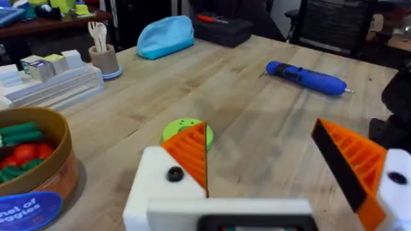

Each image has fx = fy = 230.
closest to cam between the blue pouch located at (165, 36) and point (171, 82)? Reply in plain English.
Closer: point (171, 82)

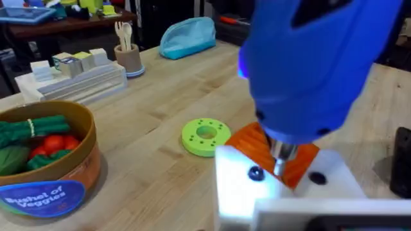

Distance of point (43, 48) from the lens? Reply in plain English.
The depth is 1288 mm.

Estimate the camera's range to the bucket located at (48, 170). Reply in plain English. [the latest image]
Maybe 240 mm.

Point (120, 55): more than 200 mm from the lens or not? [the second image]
Yes.

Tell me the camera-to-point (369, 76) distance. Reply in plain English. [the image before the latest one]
Somewhere near 706 mm.

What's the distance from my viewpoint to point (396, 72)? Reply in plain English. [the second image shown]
Point (396, 72) sits about 726 mm away.

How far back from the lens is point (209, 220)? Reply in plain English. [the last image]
That's 304 mm.

